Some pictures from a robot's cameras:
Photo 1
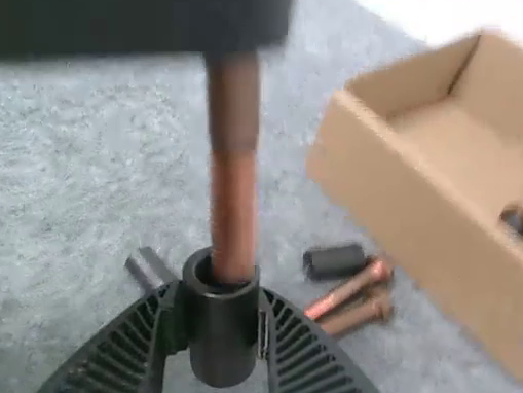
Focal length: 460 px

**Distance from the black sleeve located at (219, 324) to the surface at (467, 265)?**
0.192 meters

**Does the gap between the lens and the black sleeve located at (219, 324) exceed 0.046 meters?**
yep

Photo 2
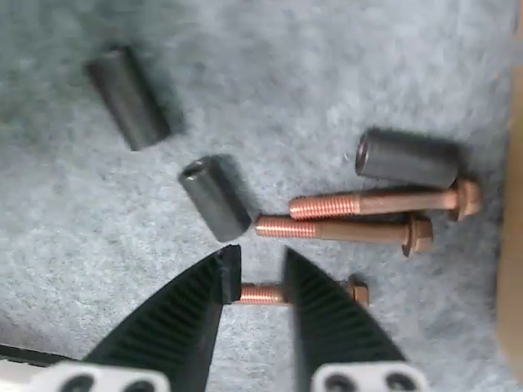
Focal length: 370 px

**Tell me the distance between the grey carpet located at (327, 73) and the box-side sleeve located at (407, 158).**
0.042 meters

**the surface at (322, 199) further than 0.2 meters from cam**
nope

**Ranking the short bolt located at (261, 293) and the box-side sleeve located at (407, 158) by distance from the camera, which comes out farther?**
the short bolt

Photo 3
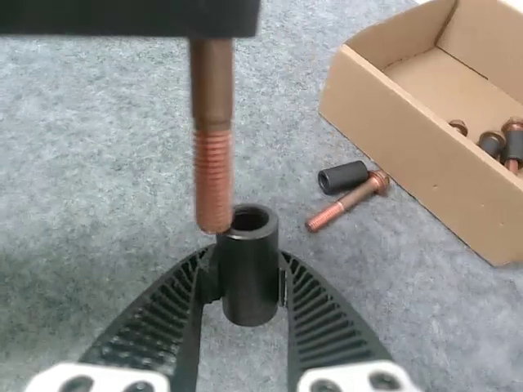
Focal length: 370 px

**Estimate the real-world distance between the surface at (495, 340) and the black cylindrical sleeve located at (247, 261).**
0.211 meters

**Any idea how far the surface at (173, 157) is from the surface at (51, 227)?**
0.093 meters

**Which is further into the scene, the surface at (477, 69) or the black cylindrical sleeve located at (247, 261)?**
the surface at (477, 69)

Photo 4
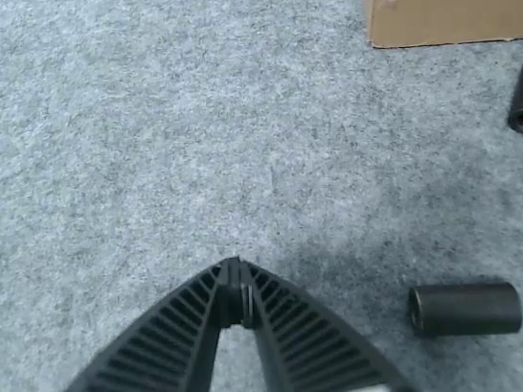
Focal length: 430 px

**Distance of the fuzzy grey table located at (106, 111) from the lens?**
0.232 meters

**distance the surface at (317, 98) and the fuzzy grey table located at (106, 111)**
0.111 meters

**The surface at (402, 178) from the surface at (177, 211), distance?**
0.103 meters

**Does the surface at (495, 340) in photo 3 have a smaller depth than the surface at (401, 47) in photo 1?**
yep

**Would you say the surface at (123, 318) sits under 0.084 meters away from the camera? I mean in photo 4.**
nope

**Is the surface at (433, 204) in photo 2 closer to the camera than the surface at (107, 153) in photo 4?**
yep

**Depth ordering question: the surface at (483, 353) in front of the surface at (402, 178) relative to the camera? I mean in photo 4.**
yep

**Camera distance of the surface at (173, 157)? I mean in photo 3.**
0.281 meters

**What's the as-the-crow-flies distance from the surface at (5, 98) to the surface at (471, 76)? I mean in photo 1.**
0.363 meters

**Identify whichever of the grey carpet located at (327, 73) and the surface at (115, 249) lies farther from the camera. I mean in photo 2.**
the surface at (115, 249)

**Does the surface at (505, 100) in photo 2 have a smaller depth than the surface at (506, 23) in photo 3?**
yep

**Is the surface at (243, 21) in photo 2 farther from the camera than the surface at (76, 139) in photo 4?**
nope

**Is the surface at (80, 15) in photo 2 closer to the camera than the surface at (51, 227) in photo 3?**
yep

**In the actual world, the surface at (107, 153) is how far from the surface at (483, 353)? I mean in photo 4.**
0.187 meters

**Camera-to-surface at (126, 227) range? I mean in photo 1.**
0.272 meters

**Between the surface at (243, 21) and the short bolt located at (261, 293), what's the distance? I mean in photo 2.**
0.125 meters

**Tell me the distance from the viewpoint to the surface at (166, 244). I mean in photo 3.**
0.244 meters

